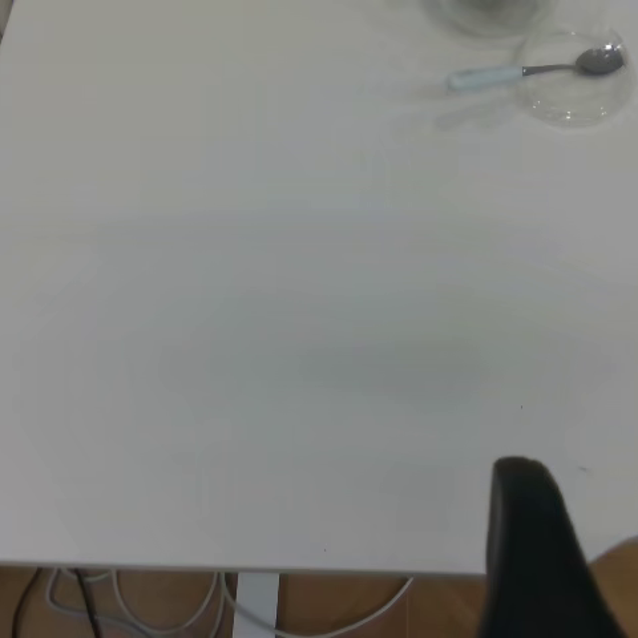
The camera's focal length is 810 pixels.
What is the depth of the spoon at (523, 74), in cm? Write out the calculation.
True size ≈ 12.6 cm
Edge pixels: (449, 88), (623, 56)
Apparent size = √((623 − 449)² + (88 − 56)²) = 177 px
Depth = focal length × true size ÷ apparent size = 810 × 12.6 ÷ 177 = 57.7 cm
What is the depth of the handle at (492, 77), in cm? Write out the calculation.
True size ≈ 5.5 cm
Edge pixels: (446, 82), (523, 74)
Apparent size = √((523 − 446)² + (82 − 74)²) = 77 px
Depth = focal length × true size ÷ apparent size = 810 × 5.5 ÷ 77 = 57.9 cm
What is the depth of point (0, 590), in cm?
118.4
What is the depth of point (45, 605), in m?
1.171
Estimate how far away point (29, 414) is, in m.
0.488
